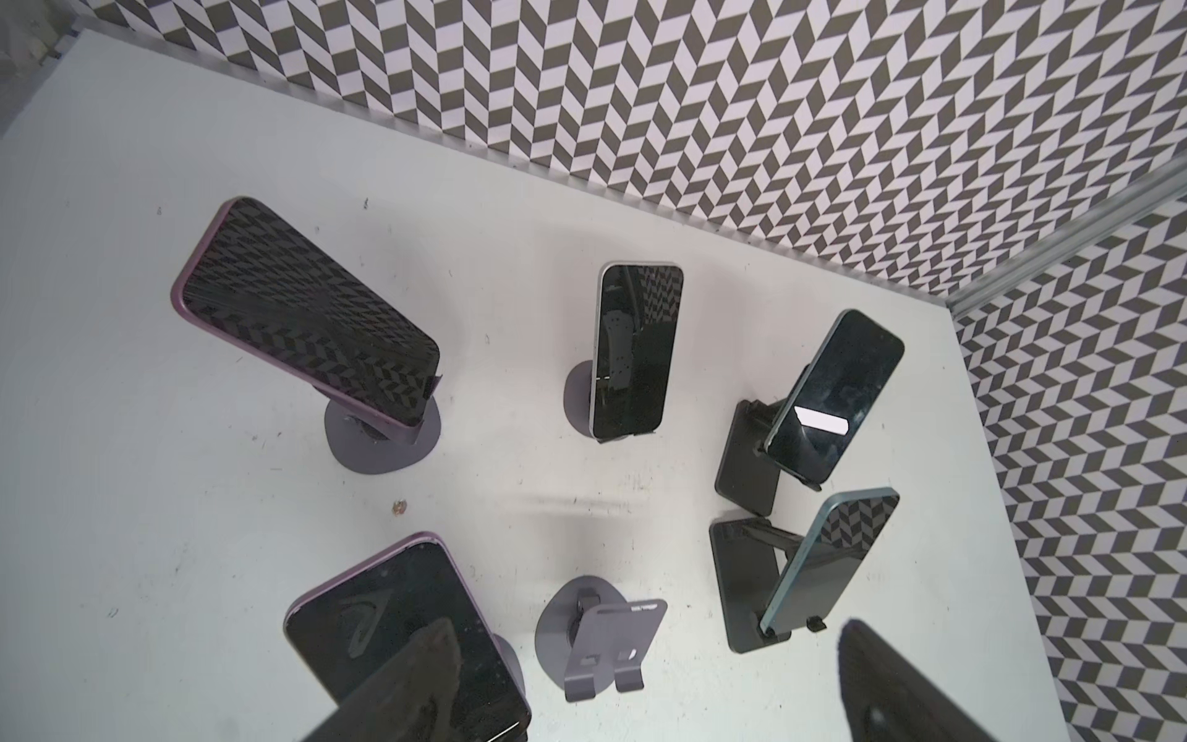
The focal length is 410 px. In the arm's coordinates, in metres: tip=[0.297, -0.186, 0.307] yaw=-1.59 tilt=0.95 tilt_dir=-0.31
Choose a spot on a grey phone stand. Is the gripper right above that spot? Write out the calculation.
Grey phone stand: pixel (595, 632)
Spot straight below the gripper: (498, 610)
Gap right in the picture ≈ 0.054 m
Gap up in the picture ≈ -0.011 m
Picture right, in the arm's axes = (cos(yaw), sin(yaw)) = (cos(-1.59), sin(-1.59)) = (-0.019, -1.000)
Picture up, in the arm's axes = (-sin(yaw), cos(yaw)) = (1.000, -0.019)
Move = gap right * picture right + gap up * picture up = 0.054 * (-0.019, -1.000) + (-0.011) * (1.000, -0.019) = (-0.012, -0.054) m
New position = tip + move = (0.297, -0.186) + (-0.012, -0.054) = (0.285, -0.240) m
Distance to move = sqrt((-0.012)^2 + (-0.054)^2) = 0.055 m
Lined up (within 0.02 m)? 0.055 >= 0.02, so no
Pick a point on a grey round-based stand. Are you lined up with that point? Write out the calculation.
Grey round-based stand: pixel (373, 449)
Spot straight below the gripper: (498, 610)
Gap right in the picture ≈ -0.117 m
Gap up in the picture ≈ 0.115 m
Picture right, in the arm's axes = (cos(yaw), sin(yaw)) = (cos(-1.59), sin(-1.59)) = (-0.019, -1.000)
Picture up, in the arm's axes = (-sin(yaw), cos(yaw)) = (1.000, -0.019)
Move = gap right * picture right + gap up * picture up = -0.117 * (-0.019, -1.000) + 0.115 * (1.000, -0.019) = (0.117, 0.115) m
New position = tip + move = (0.297, -0.186) + (0.117, 0.115) = (0.414, -0.071) m
Distance to move = sqrt(0.117^2 + 0.115^2) = 0.164 m
Lined up (within 0.02 m)? 0.164 >= 0.02, so no
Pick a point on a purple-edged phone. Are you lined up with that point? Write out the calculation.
Purple-edged phone: pixel (261, 289)
Spot straight below the gripper: (498, 610)
Gap right in the picture ≈ -0.156 m
Gap up in the picture ≈ 0.148 m
Picture right, in the arm's axes = (cos(yaw), sin(yaw)) = (cos(-1.59), sin(-1.59)) = (-0.019, -1.000)
Picture up, in the arm's axes = (-sin(yaw), cos(yaw)) = (1.000, -0.019)
Move = gap right * picture right + gap up * picture up = -0.156 * (-0.019, -1.000) + 0.148 * (1.000, -0.019) = (0.151, 0.153) m
New position = tip + move = (0.297, -0.186) + (0.151, 0.153) = (0.448, -0.033) m
Distance to move = sqrt(0.151^2 + 0.153^2) = 0.215 m
Lined up (within 0.02 m)? 0.215 >= 0.02, so no
